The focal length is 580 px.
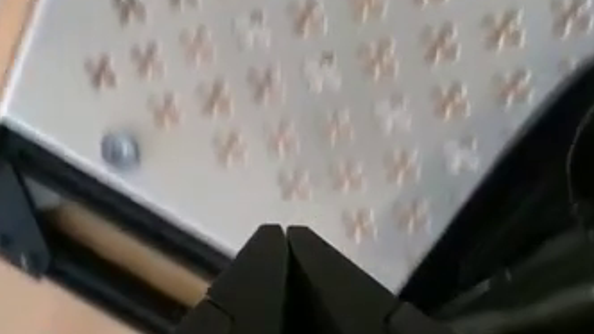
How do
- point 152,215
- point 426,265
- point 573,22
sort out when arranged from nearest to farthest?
1. point 573,22
2. point 426,265
3. point 152,215

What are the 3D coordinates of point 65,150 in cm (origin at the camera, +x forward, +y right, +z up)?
(12.9, -5.4, 0.4)

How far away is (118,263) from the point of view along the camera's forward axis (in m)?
0.331

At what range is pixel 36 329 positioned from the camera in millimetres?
364

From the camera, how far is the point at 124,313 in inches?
13.14

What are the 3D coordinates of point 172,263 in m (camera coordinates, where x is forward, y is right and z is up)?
(0.325, -0.071, -0.055)

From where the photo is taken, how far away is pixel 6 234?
314mm

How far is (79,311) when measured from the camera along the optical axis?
351 millimetres

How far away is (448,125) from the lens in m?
0.116

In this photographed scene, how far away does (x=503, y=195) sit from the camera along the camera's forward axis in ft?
0.386

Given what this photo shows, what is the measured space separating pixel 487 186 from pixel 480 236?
0.41 inches

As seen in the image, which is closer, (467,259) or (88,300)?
(467,259)

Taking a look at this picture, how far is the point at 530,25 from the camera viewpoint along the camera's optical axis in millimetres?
107

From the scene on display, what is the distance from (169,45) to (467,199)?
68mm

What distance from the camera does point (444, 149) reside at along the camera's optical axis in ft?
0.387

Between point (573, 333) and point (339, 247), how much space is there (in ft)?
0.160

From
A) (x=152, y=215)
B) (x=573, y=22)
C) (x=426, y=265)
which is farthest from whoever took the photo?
(x=152, y=215)

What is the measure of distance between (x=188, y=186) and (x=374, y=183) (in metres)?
0.041

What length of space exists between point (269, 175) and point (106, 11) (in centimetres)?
4.8

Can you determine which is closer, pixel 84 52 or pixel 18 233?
pixel 84 52

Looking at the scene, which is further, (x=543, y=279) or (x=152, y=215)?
(x=152, y=215)

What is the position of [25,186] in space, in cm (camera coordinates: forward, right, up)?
(30.3, -14.8, -1.1)

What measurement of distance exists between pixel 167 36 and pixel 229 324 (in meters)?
0.068
